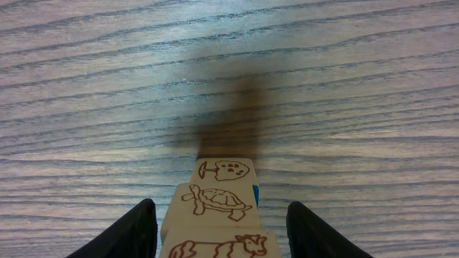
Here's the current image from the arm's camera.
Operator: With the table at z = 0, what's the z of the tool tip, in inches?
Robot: roughly 1.4 inches
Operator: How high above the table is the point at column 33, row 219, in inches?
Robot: roughly 0.0 inches
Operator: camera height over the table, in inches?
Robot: roughly 4.7 inches
